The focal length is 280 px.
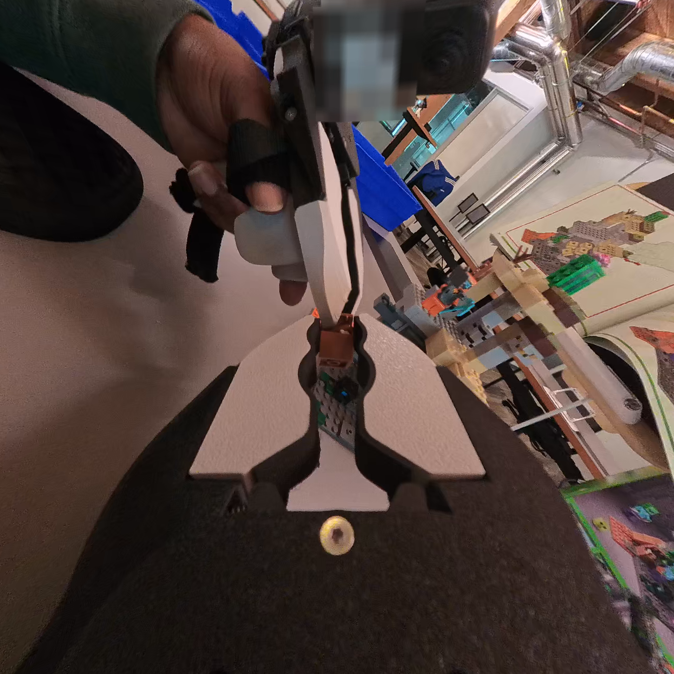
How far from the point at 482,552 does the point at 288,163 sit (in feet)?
0.476

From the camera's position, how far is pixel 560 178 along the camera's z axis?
13.359 ft

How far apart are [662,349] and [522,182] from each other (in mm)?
5531

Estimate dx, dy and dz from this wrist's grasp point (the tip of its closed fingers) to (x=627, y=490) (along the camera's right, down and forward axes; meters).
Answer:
(0.342, 0.189, 0.188)

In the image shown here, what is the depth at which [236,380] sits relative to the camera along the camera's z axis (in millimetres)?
89

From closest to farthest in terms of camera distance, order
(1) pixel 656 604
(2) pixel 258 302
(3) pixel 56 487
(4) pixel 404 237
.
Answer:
(3) pixel 56 487 → (2) pixel 258 302 → (1) pixel 656 604 → (4) pixel 404 237

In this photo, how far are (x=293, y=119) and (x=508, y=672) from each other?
16.1 cm

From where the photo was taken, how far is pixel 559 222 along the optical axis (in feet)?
1.309

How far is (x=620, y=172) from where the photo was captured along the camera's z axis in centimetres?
355.9

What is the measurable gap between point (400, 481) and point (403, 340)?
5.3 cm

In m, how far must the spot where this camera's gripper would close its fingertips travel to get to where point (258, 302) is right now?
0.131

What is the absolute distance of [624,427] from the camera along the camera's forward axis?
0.289 m

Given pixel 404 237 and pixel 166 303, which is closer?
pixel 166 303

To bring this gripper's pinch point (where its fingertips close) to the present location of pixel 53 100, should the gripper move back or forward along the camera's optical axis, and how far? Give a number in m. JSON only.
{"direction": "forward", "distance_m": 0.052}

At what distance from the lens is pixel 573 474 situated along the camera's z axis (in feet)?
4.193

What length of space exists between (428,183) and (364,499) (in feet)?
15.844

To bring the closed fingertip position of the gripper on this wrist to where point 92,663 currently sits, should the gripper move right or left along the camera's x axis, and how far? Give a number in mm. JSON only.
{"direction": "left", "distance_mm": 32}

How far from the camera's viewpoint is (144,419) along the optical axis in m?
0.143

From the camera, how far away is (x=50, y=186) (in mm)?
159

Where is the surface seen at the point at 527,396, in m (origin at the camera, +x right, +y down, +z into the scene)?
(1.067, 0.334, 1.588)

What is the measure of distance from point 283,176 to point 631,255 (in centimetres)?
43.4

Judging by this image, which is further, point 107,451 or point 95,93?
point 95,93

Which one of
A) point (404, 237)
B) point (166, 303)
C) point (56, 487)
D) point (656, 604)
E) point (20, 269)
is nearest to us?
point (56, 487)

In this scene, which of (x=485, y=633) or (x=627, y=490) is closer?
(x=485, y=633)

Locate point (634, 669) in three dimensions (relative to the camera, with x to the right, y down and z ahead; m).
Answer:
(0.041, 0.046, 0.039)

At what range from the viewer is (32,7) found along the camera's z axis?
136 mm

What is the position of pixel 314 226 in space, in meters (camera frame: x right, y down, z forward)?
(-0.010, -0.048, 0.123)
